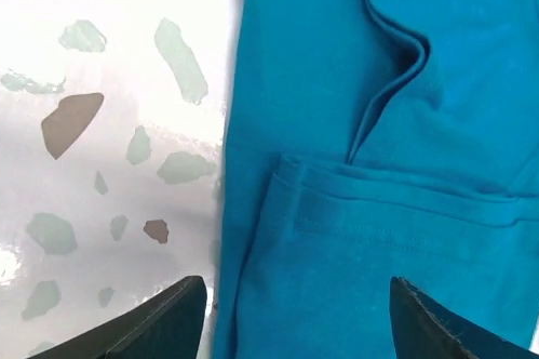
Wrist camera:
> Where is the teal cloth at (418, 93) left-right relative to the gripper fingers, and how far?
Right 5.6 centimeters
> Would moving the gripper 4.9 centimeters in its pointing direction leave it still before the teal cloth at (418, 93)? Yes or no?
Yes
